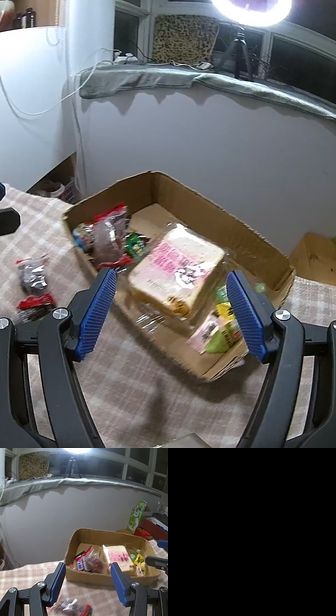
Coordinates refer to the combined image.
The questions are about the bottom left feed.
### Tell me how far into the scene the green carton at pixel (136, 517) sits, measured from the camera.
33.0 inches.

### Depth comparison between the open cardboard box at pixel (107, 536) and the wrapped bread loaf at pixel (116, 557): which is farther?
The open cardboard box.

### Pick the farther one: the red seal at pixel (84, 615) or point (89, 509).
Point (89, 509).

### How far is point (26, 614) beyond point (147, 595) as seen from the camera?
3.5 inches.

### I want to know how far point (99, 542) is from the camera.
14.1 inches.

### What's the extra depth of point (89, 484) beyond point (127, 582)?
20.5 inches.

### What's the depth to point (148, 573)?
10.0 inches.

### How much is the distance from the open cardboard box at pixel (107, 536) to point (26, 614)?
13.4 inches.

